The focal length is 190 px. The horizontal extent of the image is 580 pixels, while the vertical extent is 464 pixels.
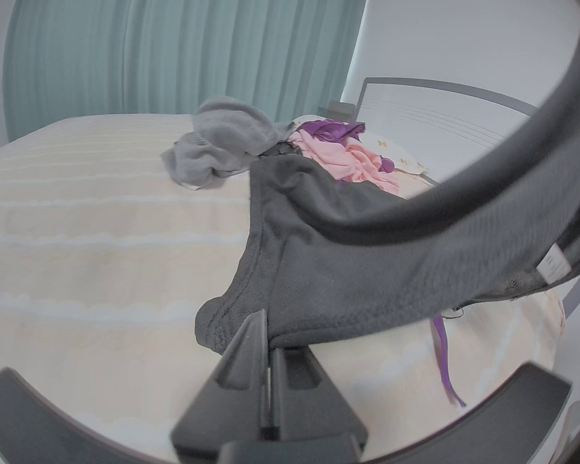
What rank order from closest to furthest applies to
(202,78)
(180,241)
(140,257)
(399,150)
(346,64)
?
(140,257), (180,241), (399,150), (202,78), (346,64)

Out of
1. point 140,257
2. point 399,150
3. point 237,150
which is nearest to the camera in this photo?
point 140,257

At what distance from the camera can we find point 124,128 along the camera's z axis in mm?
450

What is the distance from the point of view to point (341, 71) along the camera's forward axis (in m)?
1.197

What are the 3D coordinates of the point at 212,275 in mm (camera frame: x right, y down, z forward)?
(-62, 36, 143)

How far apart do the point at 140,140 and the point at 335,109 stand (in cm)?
138.1

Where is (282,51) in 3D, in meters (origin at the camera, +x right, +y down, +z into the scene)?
(-0.019, -1.278, 0.996)

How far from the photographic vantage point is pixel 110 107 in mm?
842

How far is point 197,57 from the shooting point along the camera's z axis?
87.0 centimetres

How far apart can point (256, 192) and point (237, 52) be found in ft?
4.629

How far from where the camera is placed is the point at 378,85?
0.901 meters

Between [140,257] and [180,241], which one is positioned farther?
[180,241]

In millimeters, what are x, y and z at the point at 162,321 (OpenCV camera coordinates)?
(-83, 61, 101)

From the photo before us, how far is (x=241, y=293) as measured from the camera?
0.128 m

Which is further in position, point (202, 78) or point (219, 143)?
point (202, 78)

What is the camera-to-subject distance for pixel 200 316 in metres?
0.111

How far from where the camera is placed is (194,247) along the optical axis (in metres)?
0.159

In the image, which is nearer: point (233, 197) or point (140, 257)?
point (140, 257)

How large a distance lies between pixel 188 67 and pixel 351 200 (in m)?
1.481

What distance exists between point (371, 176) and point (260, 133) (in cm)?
23.7

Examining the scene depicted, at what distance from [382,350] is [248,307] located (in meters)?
0.108

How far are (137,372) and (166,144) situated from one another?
0.463 metres

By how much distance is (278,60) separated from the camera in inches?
40.65
